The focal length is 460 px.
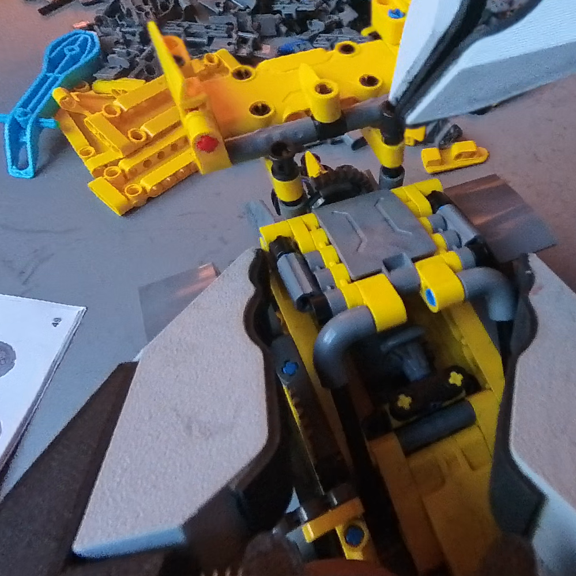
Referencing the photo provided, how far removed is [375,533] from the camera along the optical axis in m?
0.122

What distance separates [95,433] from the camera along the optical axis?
84 mm

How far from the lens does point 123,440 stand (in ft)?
0.266

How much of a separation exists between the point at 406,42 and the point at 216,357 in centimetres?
8.4

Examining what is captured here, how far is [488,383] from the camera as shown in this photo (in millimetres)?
129

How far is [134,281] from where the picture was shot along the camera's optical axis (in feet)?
0.744

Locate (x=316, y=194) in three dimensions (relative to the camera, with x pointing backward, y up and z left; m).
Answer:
(-0.150, 0.030, -0.011)

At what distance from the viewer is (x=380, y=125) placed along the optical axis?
12.8cm

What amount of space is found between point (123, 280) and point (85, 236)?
0.032 m

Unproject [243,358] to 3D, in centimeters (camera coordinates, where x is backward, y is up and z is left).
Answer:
(-9.4, -1.4, 0.7)

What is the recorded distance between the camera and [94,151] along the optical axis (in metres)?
0.259

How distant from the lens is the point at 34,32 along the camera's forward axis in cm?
32.4

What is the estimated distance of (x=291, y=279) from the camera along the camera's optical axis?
12.0 centimetres

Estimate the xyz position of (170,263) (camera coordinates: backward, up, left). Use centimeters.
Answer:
(-23.0, 1.1, 5.0)
